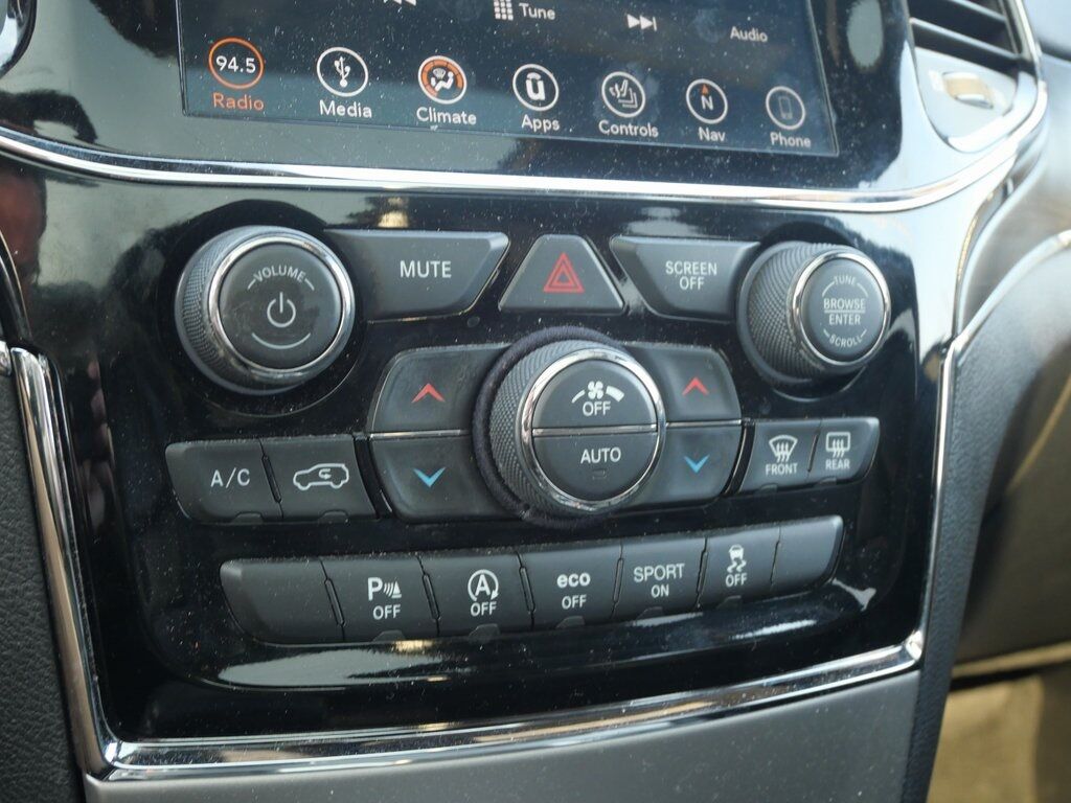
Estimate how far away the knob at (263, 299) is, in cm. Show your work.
Edge pixels: (173, 310), (355, 310)
Real size: about 3.8 cm
Size in pixels = 355 - 173 = 182 px
Focal length: about 1360 px
Distance = focal length * real size / size in pixels = 1360 * 3.8 / 182 = 28.4 cm
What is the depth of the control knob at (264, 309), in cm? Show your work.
Edge pixels: (174, 309), (356, 309)
Real size: about 3.8 cm
Size in pixels = 356 - 174 = 182 px
Distance = focal length * real size / size in pixels = 1360 * 3.8 / 182 = 28.4 cm
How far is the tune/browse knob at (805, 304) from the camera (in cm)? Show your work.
Edge pixels: (737, 311), (891, 311)
Real size: about 3.9 cm
Size in pixels = 891 - 737 = 154 px
Distance = focal length * real size / size in pixels = 1360 * 3.9 / 154 = 34.4 cm
